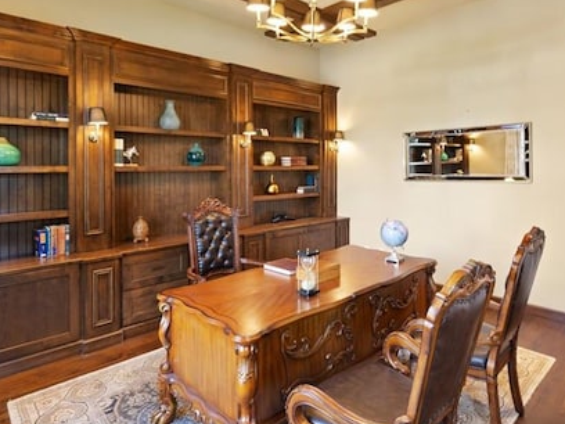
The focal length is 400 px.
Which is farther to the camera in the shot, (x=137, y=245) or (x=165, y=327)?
(x=137, y=245)

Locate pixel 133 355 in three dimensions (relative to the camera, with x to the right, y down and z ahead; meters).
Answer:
(-1.16, 1.12, 3.41)

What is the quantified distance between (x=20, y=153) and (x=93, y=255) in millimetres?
1012

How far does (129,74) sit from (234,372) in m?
3.00

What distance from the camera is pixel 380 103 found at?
5075 mm

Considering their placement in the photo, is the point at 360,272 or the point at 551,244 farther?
the point at 551,244

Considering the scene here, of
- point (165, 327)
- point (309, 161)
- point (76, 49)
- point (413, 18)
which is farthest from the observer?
point (309, 161)

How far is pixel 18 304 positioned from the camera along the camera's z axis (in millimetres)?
3169

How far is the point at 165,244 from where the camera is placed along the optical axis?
3911mm

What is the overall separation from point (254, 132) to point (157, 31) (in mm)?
1449

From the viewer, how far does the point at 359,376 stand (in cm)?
190

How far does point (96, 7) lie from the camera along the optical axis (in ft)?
12.5

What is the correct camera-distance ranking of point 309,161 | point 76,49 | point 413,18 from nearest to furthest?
1. point 76,49
2. point 413,18
3. point 309,161

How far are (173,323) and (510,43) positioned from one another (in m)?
3.98

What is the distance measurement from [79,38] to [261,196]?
254 cm

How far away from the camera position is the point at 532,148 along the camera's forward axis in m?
3.69

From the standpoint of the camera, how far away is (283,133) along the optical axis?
5.48m

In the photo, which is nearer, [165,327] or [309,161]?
[165,327]

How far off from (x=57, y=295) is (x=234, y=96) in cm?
260

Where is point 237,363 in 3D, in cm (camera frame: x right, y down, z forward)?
(-18, 65, 182)

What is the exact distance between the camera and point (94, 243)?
3.65 metres

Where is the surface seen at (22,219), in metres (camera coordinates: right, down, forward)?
(-2.01, 0.04, 3.36)

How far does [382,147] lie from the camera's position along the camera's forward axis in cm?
508
